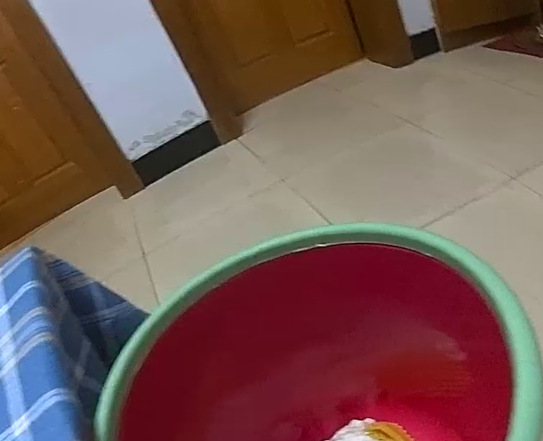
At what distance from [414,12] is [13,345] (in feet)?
6.992

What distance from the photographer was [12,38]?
1492 mm

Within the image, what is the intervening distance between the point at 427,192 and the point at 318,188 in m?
0.333

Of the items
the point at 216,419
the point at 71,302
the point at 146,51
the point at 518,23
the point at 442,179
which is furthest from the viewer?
the point at 518,23

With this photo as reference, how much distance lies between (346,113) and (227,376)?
1.544 m

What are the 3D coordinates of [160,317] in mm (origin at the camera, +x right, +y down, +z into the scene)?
(-74, 64, 291)

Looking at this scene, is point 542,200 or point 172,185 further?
point 172,185

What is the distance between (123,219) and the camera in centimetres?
166.3

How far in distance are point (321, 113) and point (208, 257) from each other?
2.772ft

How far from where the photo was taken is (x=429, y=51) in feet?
6.652

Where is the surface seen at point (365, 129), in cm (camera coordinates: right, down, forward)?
(33.2, -33.8, 159.3)

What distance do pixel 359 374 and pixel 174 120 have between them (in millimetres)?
1551

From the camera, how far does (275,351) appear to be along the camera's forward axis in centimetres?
34.7

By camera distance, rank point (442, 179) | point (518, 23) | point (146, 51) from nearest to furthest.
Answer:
point (442, 179), point (146, 51), point (518, 23)

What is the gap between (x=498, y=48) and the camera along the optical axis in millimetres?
1945

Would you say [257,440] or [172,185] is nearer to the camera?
[257,440]

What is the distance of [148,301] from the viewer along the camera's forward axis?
3.997ft

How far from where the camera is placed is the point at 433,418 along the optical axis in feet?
1.214

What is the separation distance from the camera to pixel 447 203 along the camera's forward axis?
45.13 inches

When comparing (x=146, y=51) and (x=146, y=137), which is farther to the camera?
(x=146, y=137)

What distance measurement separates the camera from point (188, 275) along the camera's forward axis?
1.245 meters

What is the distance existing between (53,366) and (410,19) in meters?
2.127

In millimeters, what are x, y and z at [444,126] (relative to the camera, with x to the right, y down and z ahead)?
(584, -350, 1468)
